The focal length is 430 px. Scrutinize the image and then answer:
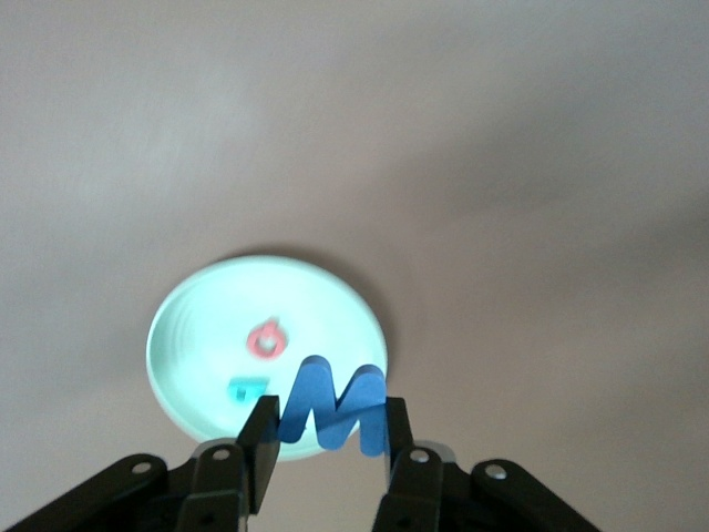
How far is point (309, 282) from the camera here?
348mm

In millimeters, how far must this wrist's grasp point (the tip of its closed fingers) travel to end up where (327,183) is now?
209

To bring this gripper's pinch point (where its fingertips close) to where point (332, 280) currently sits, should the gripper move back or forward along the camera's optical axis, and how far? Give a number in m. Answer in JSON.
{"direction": "forward", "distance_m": 0.169}

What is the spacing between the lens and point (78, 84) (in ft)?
0.97

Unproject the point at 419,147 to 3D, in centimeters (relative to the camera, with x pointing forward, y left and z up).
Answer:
(32.1, -4.6, 9.2)

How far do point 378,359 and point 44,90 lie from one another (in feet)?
1.04

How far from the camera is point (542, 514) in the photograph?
9.2cm

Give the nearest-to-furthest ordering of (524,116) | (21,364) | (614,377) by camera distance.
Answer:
(524,116) < (21,364) < (614,377)

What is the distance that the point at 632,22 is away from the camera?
0.965 ft

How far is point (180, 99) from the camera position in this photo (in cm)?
30.1

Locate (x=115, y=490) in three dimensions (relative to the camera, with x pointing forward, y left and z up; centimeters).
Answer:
(9.8, 5.6, -5.1)

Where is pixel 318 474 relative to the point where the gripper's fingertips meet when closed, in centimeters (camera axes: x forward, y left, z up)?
(28.2, 3.1, -15.1)

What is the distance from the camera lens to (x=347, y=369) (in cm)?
38.6

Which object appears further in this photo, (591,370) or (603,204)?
(591,370)

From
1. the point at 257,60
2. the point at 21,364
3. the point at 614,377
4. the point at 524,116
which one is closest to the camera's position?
the point at 257,60

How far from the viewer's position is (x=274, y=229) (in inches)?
13.43

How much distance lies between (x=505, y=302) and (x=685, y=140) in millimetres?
183

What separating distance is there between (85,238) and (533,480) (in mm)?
356

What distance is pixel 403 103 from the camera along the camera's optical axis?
12.13 inches

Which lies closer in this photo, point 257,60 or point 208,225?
point 257,60

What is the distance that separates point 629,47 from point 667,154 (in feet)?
0.29

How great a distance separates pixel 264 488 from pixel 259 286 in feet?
0.76

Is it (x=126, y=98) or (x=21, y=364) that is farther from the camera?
(x=21, y=364)

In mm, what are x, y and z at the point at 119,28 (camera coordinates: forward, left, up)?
(282, 158, 161)

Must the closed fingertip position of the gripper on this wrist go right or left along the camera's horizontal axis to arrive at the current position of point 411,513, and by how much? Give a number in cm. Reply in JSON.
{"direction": "right", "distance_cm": 2.1}

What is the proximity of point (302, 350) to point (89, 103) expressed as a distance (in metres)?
0.25

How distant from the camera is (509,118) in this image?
315mm
